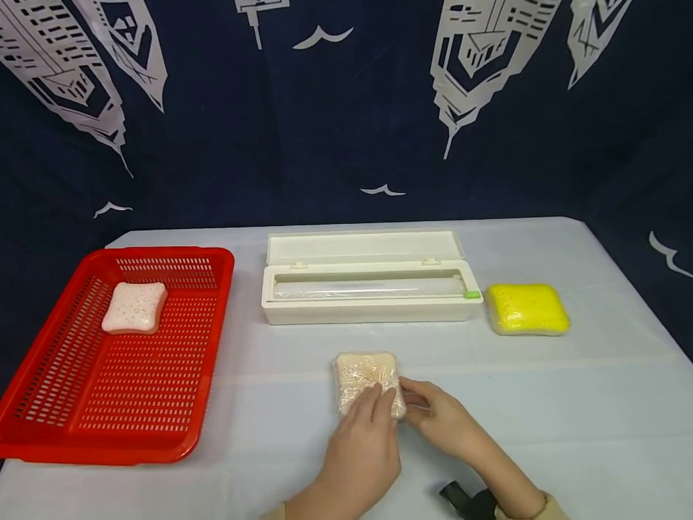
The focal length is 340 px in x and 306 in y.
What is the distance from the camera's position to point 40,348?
431 mm

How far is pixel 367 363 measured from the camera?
1.678 feet

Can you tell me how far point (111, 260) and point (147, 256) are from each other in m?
0.06

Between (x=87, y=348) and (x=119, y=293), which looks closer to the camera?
(x=87, y=348)

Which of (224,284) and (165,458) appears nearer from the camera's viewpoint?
(165,458)

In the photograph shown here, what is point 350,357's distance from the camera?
515mm

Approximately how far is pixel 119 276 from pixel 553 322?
730 millimetres

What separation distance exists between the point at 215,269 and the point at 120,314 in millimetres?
180

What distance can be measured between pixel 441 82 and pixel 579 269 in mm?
450

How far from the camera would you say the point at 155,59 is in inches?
16.05

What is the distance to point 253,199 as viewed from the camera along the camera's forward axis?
0.66 metres

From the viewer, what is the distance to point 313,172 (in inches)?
24.65

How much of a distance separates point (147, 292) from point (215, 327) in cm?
19.1

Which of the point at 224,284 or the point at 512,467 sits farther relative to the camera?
the point at 224,284

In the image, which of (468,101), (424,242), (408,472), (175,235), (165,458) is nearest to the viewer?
(165,458)

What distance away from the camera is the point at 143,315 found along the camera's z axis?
21.21 inches

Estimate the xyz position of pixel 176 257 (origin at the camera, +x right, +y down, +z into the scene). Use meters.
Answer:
(-0.299, -0.006, 0.570)

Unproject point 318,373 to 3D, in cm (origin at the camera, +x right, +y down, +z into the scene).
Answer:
(-4.5, 20.1, 54.7)

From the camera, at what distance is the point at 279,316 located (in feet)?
1.88

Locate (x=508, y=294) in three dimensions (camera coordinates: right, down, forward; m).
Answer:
(0.255, 0.062, 0.597)

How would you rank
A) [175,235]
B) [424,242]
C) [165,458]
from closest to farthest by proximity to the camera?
[165,458] < [424,242] < [175,235]

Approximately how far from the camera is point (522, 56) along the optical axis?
0.49 m

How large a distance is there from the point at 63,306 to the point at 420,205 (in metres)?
0.67
